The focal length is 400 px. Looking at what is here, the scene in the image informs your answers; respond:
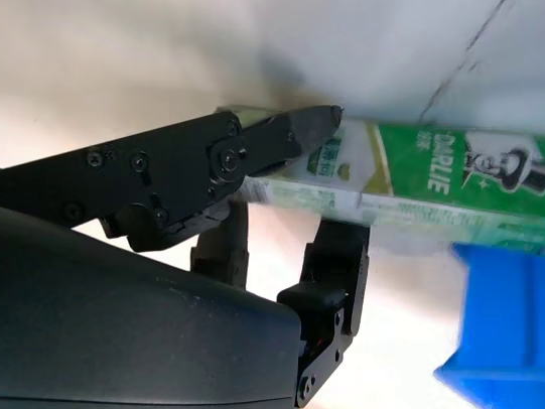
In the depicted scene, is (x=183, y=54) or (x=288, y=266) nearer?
(x=183, y=54)

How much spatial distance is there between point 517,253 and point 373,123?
0.285 ft

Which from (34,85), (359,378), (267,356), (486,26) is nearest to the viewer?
(267,356)

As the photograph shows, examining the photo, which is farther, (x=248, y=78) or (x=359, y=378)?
(x=359, y=378)

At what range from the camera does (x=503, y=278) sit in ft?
0.544

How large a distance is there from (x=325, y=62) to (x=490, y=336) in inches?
4.86

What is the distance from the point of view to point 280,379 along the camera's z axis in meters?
0.091

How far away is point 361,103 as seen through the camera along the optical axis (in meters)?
0.153

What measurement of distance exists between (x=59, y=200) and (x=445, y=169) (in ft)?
0.387

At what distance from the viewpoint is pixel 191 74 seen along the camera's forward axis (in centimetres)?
16.5

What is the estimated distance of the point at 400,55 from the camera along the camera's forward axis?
13.4cm

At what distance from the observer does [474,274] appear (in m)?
0.179

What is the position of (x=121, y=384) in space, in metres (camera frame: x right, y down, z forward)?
(-0.023, 0.028, 0.060)

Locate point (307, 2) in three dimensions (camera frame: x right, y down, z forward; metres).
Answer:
(0.012, -0.066, 0.130)

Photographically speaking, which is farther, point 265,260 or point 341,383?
point 341,383

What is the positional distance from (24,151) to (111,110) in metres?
0.086

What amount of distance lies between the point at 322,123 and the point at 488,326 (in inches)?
4.23

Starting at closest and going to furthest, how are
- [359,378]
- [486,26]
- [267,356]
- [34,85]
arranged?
[267,356]
[486,26]
[34,85]
[359,378]

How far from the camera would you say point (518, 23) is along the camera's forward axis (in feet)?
0.383

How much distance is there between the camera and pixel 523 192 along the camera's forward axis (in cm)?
12.8

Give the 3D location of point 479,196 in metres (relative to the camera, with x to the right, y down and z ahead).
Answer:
(0.068, -0.002, 0.130)

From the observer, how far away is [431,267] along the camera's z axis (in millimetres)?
230

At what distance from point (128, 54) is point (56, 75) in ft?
0.149
